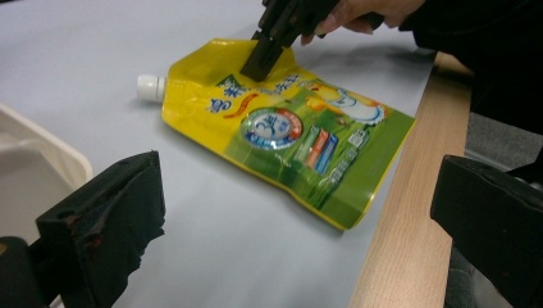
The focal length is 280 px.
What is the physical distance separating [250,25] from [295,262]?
1.054 feet

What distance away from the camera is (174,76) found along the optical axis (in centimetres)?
22.9

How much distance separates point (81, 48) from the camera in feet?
0.96

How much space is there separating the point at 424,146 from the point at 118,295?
0.27 metres

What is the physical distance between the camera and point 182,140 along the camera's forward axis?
0.684ft

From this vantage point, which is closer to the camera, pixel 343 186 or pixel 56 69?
pixel 343 186

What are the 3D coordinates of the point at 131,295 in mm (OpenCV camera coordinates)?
(-67, 68, 132)

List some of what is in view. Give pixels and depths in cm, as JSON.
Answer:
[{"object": "counter", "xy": [410, 212], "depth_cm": 20.4}, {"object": "smooth white plastic cap", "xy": [151, 89], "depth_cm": 22.1}, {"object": "smooth matt sheet", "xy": [243, 244], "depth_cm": 15.5}]

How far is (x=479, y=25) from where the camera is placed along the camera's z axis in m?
0.27

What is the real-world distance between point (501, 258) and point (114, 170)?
100 millimetres

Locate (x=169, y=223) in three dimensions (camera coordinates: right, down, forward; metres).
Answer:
(-0.058, 0.041, 0.160)

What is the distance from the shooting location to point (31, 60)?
0.875 ft

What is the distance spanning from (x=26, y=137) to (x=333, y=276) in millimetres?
179

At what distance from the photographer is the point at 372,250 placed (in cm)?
18.0

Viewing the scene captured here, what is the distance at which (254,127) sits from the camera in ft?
0.63

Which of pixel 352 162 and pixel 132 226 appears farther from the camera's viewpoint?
pixel 352 162

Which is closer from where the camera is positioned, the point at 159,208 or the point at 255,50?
the point at 159,208

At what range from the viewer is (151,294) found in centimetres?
13.3
